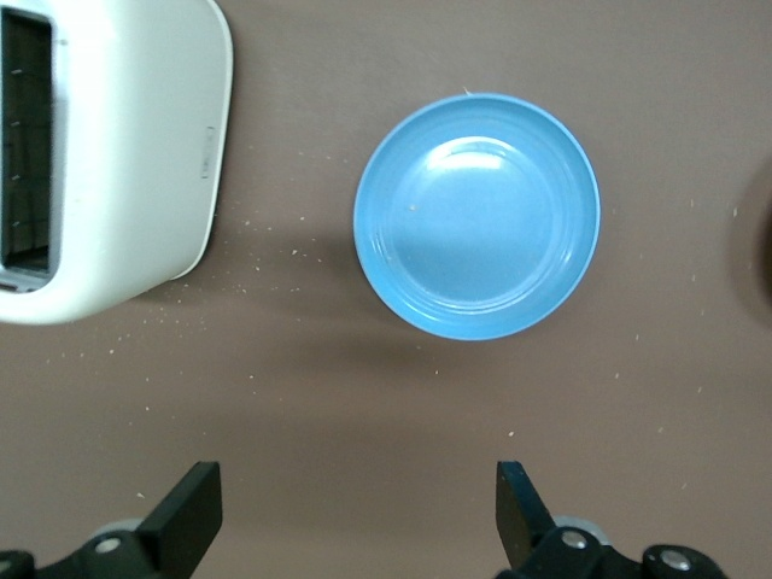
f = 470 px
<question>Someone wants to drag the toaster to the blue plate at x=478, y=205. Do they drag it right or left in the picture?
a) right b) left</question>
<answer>a)</answer>
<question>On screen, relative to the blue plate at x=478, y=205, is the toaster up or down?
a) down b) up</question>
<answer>b)</answer>
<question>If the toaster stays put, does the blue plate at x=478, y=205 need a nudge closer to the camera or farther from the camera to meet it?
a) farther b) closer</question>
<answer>b)</answer>
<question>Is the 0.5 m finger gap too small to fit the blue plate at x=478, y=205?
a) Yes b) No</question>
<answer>b)</answer>
